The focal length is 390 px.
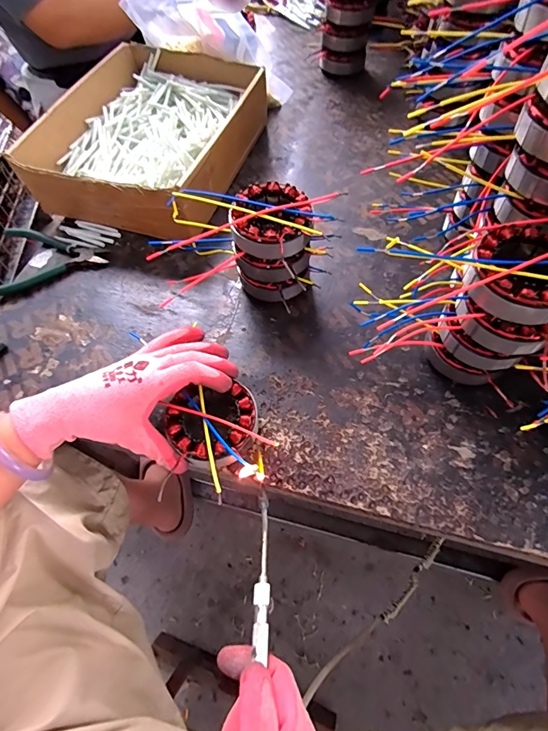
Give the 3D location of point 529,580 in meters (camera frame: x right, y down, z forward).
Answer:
(0.409, 0.342, 0.617)

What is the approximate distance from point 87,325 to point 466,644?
34.18 inches

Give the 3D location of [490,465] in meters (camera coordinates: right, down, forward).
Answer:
(0.211, 0.097, 0.374)

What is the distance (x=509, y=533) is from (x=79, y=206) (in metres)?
0.63

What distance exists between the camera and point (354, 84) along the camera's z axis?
0.71 m

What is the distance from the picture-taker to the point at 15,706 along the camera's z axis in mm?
347

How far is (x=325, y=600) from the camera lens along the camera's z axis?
2.652 feet

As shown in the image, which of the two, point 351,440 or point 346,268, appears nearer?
point 351,440

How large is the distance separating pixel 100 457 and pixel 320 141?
63.2cm

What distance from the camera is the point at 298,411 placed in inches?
16.34

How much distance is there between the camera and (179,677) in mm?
727

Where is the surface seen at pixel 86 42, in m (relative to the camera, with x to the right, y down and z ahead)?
(-0.352, -0.615, 0.742)

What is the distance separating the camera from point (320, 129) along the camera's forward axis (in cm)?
65.0

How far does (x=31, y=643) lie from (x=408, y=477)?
36.5 cm

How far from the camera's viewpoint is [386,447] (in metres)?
0.39

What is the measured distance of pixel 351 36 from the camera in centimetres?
66.5

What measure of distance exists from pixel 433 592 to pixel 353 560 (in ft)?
0.54

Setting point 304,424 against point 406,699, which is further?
point 406,699

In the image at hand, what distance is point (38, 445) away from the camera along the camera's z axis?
329mm

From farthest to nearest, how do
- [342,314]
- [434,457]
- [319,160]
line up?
[319,160] > [342,314] > [434,457]

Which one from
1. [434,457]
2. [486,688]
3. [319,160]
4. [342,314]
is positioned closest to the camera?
[434,457]

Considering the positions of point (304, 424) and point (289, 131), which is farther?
point (289, 131)

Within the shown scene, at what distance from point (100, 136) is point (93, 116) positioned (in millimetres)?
37
